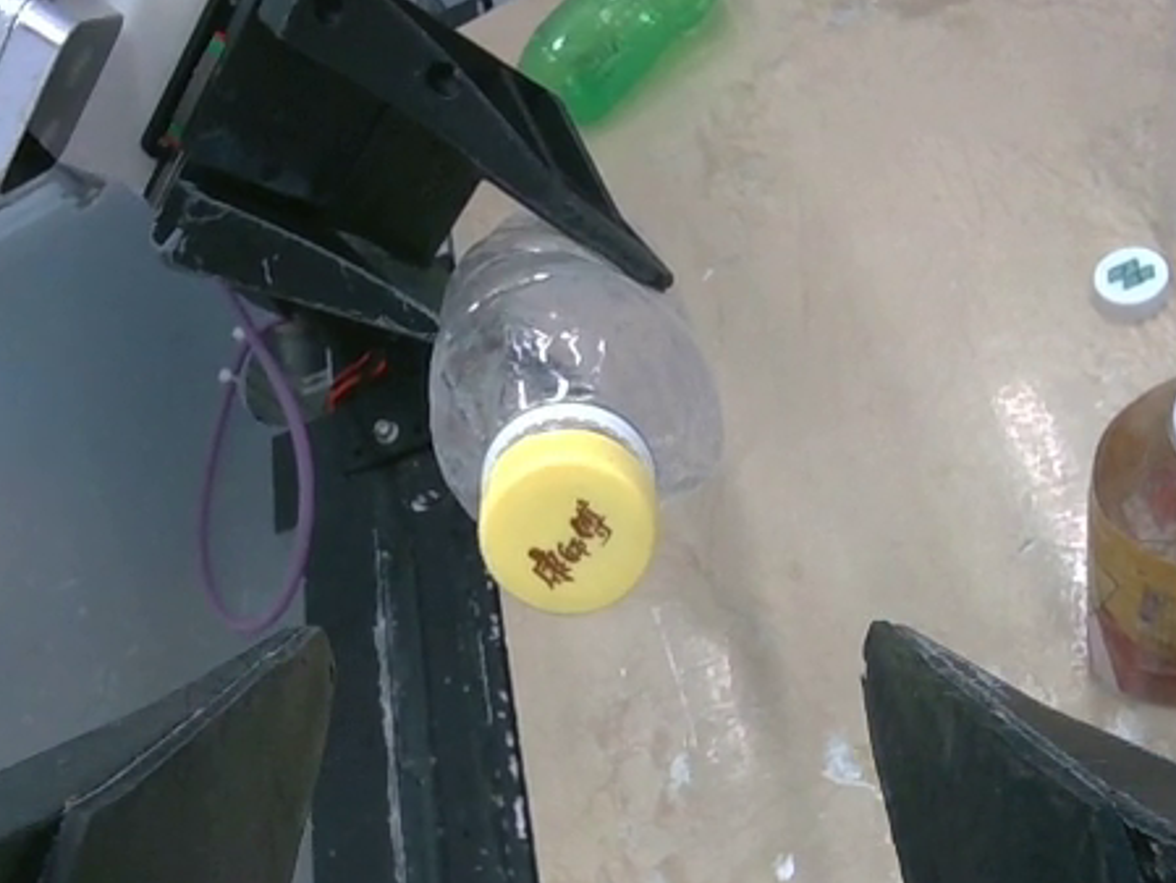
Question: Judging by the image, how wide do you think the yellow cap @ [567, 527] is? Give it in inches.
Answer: Something like 1.1 in.

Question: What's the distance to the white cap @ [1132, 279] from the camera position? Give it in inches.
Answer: Approximately 16.9 in.

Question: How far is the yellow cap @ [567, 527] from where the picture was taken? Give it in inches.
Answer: Estimated at 6.5 in.

